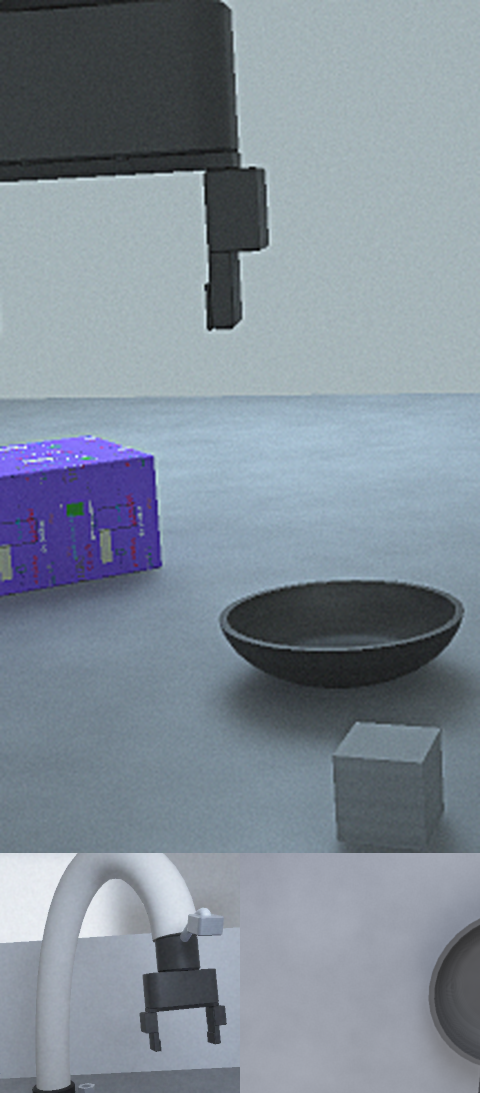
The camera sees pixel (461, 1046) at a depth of 29.1 centimetres.
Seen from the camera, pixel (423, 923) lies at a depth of 29.0 centimetres.
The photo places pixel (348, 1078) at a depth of 31.9 centimetres.
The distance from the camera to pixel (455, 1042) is 29.0 centimetres.
